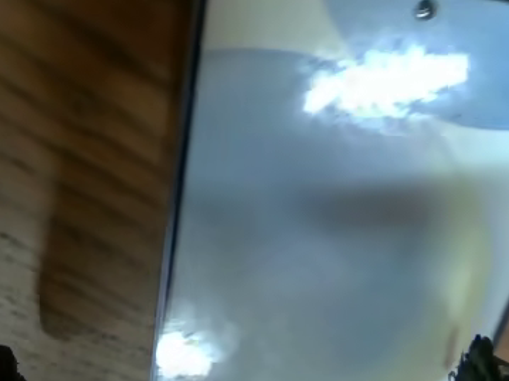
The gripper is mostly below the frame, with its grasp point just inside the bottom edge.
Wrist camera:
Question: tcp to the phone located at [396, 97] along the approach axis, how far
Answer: 1.2 cm

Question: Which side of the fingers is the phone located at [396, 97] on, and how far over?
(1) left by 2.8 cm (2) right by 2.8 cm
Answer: (2) right by 2.8 cm

